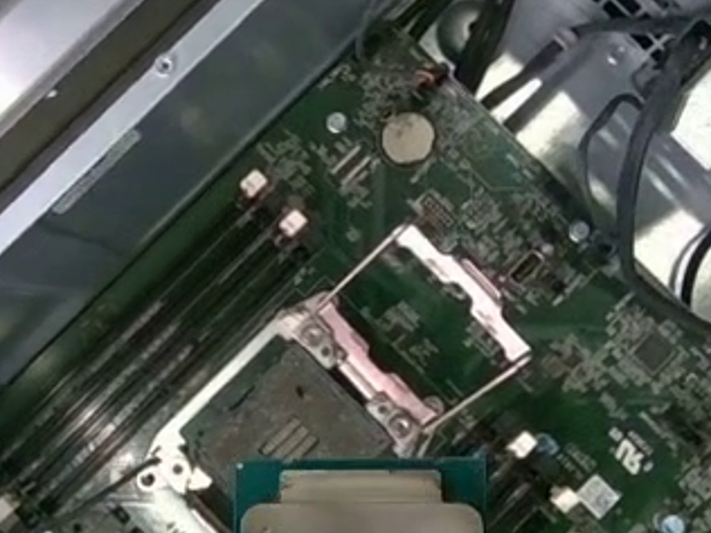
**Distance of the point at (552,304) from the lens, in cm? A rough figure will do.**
Around 34 cm.

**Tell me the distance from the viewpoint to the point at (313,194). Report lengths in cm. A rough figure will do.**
Around 34 cm.

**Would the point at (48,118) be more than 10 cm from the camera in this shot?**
Yes.

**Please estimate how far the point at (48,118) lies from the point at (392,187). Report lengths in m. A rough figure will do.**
Around 0.17 m.

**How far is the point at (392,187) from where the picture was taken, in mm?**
Around 342 mm.

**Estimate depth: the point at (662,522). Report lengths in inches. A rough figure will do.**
Around 13 in.

